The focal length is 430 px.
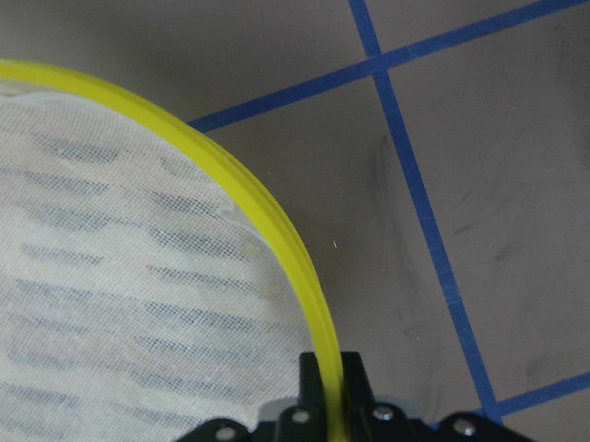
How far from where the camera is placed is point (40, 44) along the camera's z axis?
0.277 meters

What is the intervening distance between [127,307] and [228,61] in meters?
0.175

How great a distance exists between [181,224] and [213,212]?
15 millimetres

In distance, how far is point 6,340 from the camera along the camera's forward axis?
17.2cm

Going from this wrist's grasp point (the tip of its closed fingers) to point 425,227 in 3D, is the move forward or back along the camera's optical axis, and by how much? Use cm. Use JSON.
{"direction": "forward", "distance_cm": 11.5}

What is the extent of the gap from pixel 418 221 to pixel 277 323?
148 mm

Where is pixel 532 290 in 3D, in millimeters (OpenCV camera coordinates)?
(150, 47, 274)

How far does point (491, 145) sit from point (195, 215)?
0.198 m

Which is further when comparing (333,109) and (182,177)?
(333,109)

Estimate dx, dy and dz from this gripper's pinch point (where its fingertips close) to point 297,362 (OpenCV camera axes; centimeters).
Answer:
(-1.2, -0.2, 1.1)

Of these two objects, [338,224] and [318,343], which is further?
[338,224]

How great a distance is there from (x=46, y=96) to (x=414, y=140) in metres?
0.203

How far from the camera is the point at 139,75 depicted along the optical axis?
27.6cm

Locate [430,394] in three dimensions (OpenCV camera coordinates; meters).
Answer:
(0.085, 0.115, 0.277)

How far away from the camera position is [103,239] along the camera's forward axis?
6.45 inches

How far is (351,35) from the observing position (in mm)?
273

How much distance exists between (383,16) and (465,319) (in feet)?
0.665

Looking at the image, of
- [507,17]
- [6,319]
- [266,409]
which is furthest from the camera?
[507,17]

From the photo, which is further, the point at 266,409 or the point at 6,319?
the point at 6,319

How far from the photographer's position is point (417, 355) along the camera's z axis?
277 millimetres

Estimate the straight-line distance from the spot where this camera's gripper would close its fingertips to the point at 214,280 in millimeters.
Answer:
57

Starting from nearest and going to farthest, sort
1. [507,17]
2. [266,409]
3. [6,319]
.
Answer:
[266,409], [6,319], [507,17]

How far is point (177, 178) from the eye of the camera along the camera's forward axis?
0.173 metres

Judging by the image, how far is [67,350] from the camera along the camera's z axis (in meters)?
0.172

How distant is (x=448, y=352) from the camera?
0.276 m

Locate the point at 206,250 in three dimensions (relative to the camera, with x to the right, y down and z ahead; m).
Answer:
(-0.037, 0.013, 0.167)

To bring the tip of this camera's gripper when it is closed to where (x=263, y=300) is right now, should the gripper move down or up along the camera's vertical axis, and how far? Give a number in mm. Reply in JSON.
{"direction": "up", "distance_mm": 29}
